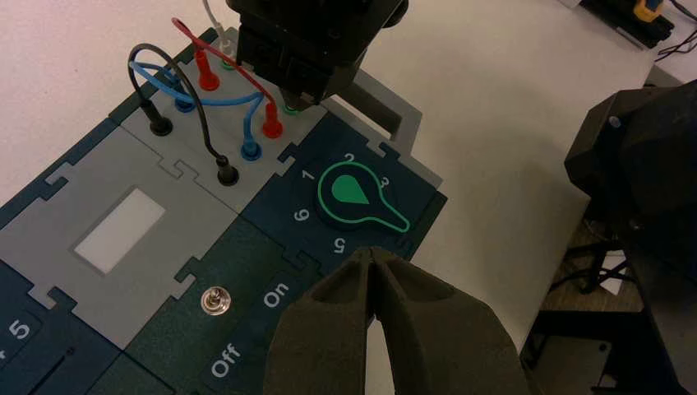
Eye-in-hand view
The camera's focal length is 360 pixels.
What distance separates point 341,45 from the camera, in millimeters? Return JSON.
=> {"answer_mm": 126}
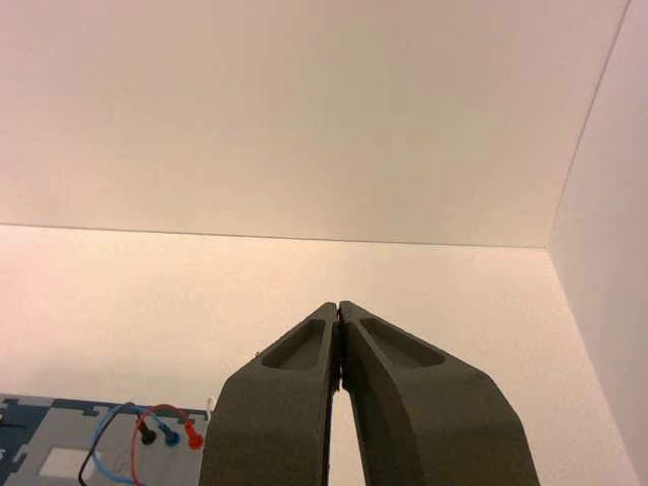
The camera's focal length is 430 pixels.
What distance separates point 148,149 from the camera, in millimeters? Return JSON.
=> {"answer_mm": 673}
